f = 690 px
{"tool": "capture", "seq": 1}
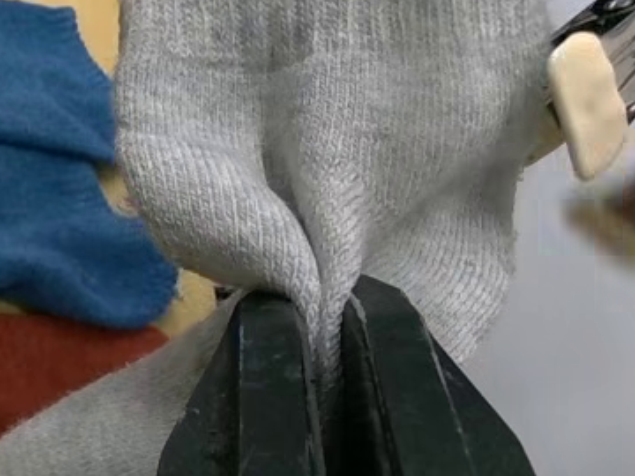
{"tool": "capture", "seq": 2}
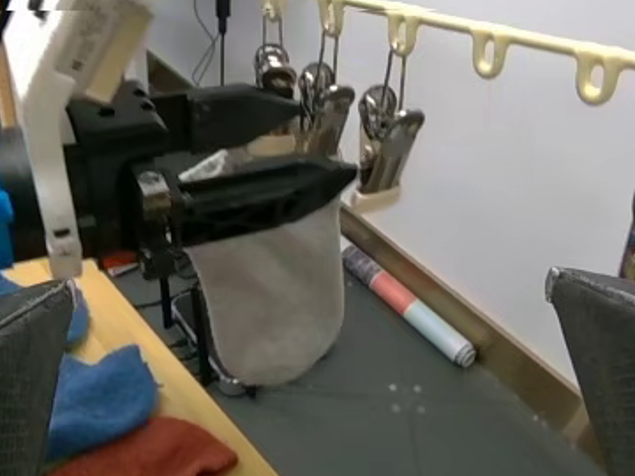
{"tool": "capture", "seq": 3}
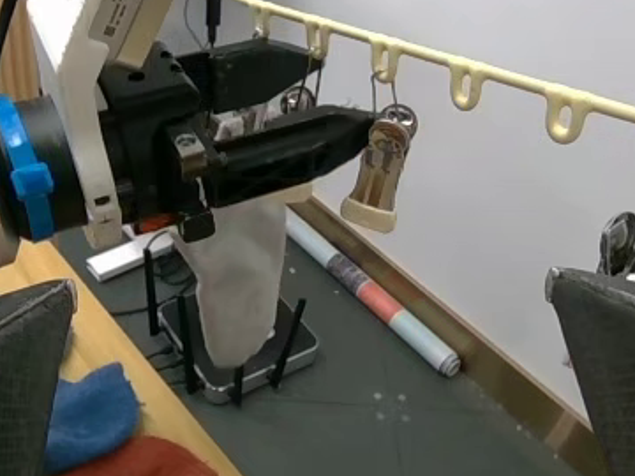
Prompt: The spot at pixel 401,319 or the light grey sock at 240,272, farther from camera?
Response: It would be the spot at pixel 401,319.

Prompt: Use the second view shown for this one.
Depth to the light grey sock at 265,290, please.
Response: The camera is 28.1 cm from the light grey sock at 265,290.

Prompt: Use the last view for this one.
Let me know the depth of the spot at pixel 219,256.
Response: 27.1 cm, roughly.

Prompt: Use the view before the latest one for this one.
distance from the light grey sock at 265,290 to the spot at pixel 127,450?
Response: Around 14.3 cm, point to point.

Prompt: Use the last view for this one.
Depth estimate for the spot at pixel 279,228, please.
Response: I'd say 27.9 cm.

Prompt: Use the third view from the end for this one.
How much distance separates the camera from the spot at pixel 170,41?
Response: Roughly 10.2 cm.

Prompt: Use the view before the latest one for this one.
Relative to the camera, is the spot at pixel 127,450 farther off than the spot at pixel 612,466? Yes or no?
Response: Yes.

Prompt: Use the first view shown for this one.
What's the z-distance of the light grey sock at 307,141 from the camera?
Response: That's 10.0 cm.

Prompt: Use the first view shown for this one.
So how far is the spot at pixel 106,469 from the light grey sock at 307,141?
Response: It's about 5.5 cm.

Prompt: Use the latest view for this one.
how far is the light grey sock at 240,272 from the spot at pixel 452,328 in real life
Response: About 100.9 cm apart.

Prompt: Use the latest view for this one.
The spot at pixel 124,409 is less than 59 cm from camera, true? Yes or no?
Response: Yes.

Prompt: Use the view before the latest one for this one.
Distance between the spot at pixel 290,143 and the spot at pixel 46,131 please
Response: ~10.9 cm

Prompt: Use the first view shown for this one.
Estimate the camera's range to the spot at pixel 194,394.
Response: Close to 7.4 cm.

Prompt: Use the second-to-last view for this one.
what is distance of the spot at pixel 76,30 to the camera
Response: It's roughly 18.0 cm from the lens.

